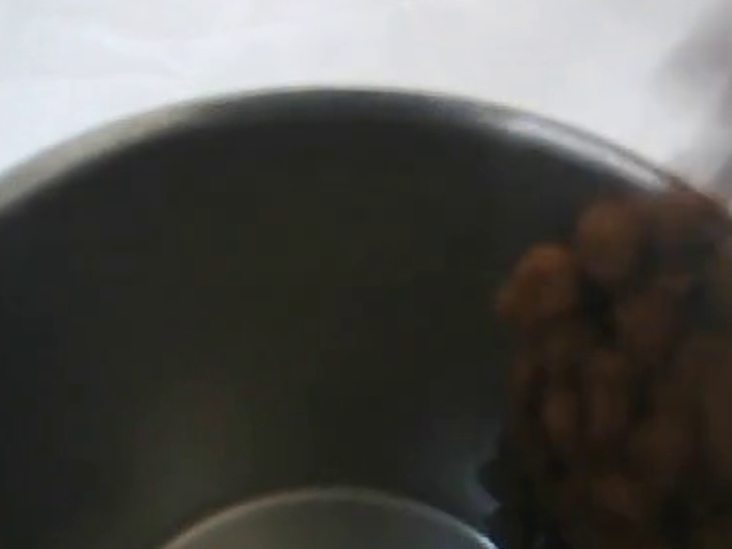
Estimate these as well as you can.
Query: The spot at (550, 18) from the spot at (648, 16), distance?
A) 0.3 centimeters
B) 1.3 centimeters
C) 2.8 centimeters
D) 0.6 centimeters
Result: C
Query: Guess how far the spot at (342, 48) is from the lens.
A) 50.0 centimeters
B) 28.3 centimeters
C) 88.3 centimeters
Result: B
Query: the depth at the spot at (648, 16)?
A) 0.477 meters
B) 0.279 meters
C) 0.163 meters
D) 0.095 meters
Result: B
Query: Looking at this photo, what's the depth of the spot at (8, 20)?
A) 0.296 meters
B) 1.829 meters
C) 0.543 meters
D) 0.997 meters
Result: A
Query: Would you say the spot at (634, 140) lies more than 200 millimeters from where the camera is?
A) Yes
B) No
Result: A
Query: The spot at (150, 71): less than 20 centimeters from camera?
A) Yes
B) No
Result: B
